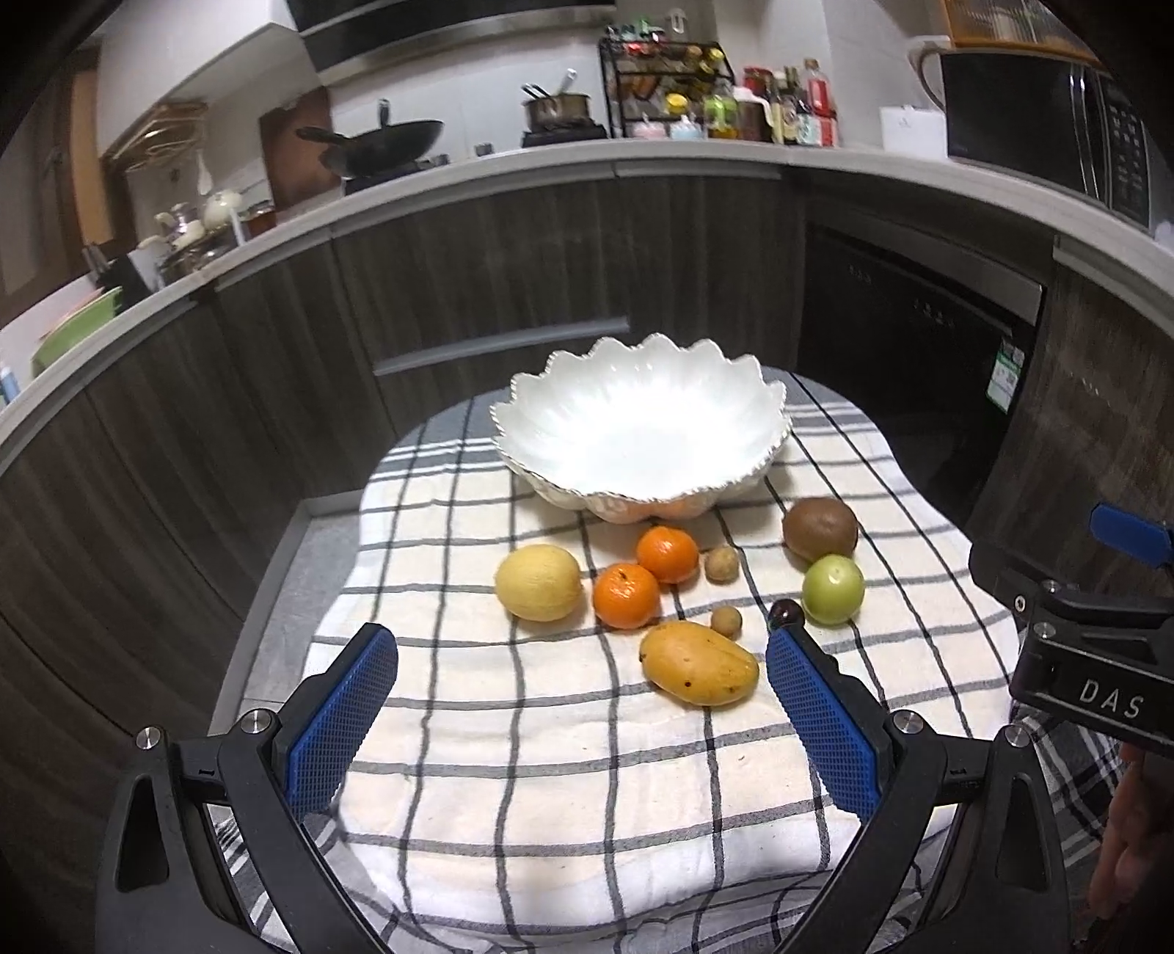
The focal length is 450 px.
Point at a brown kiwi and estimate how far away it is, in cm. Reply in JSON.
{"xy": [820, 527], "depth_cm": 29.8}
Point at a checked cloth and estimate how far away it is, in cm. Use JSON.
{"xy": [551, 771], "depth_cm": 23.1}
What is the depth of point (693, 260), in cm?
82.8
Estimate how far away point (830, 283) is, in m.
0.727
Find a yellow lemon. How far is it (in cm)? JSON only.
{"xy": [540, 584], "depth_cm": 29.2}
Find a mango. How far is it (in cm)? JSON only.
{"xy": [699, 663], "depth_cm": 24.5}
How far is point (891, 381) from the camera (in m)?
0.625
